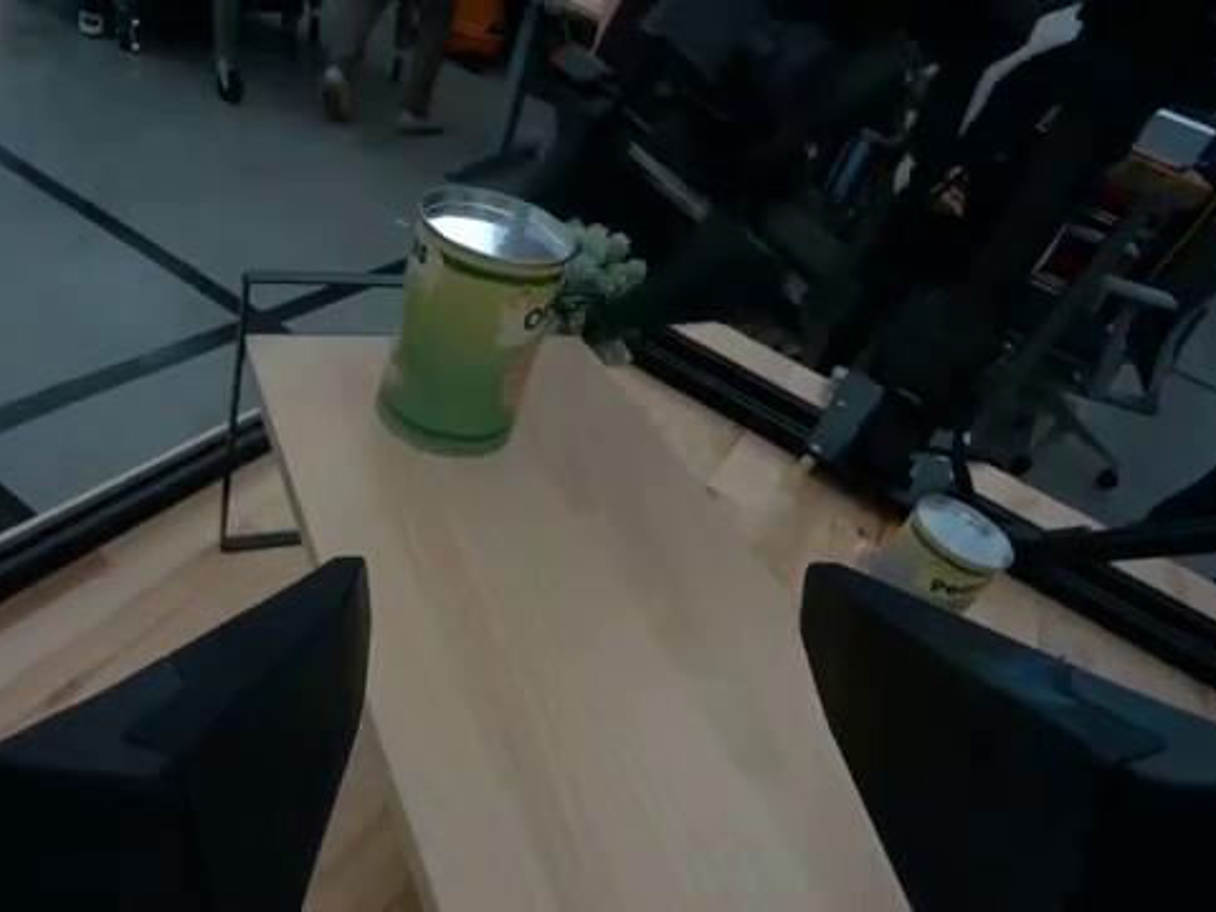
Input: How wide is the green can at [469, 323], so I know how far to open the claw?
Output: 5.9 cm.
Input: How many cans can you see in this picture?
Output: There are two cans in view.
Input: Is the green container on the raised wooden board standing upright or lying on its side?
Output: Standing upright
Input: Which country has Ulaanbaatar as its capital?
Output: Mongolia
Input: longest dimension the green can at [469, 323]
Output: 10.9 cm.
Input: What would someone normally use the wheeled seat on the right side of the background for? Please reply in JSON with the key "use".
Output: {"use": "sitting on, for example while working at a desk"}
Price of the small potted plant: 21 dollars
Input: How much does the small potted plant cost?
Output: 21 dollars
